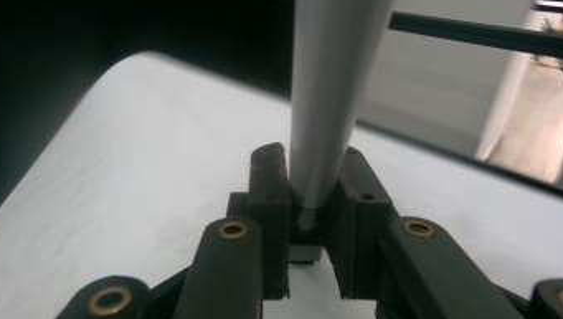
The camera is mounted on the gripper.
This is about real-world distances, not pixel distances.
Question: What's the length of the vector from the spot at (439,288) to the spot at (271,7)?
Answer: 57.6 inches

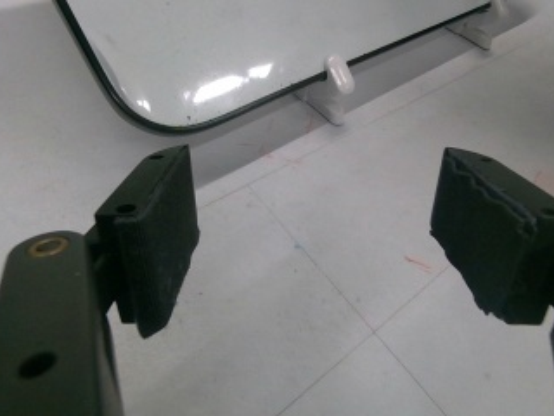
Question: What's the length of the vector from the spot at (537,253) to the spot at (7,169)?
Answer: 8.6 inches

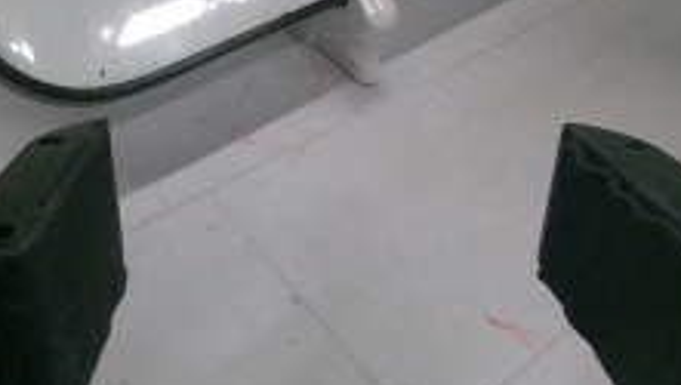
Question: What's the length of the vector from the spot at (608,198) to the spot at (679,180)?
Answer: 0.4 inches

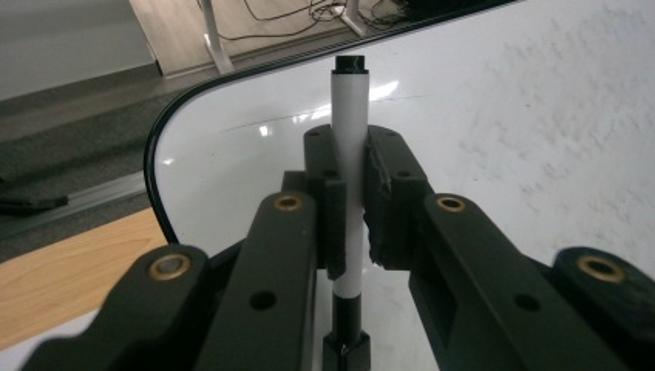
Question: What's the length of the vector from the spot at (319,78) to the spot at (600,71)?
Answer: 6.9 inches

